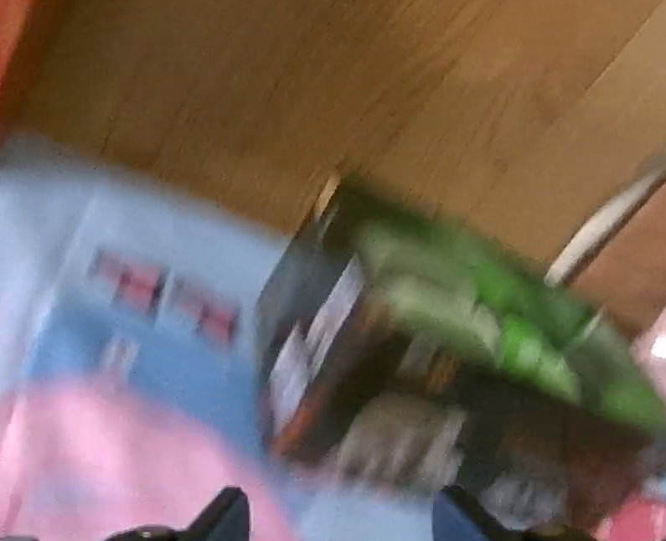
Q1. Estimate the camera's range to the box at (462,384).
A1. Approx. 22.5 cm

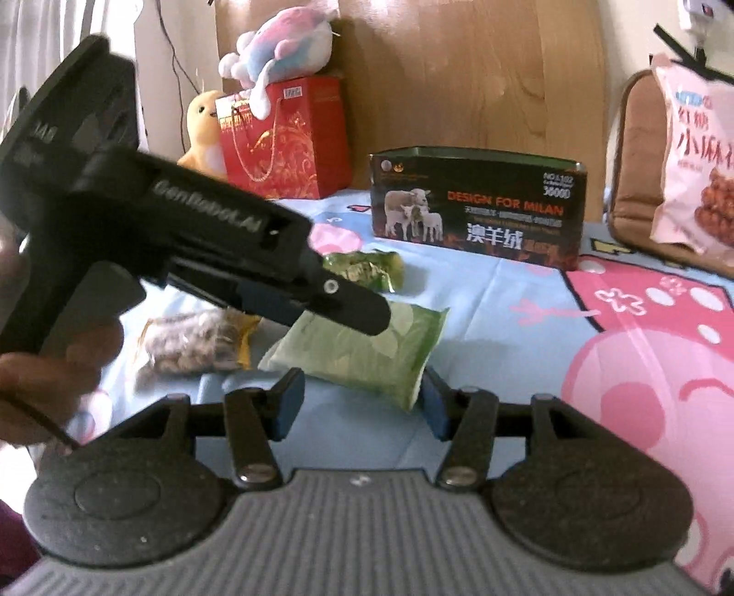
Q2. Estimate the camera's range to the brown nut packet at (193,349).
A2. Approx. 17.5 cm

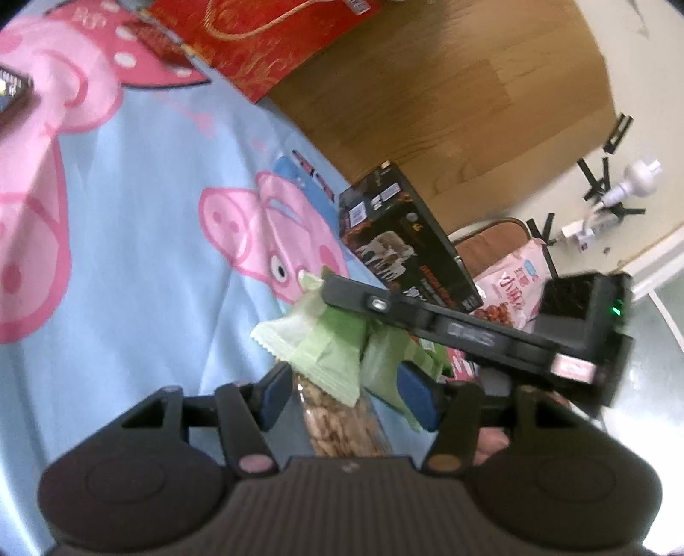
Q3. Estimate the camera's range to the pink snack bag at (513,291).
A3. Approx. 56.4 cm

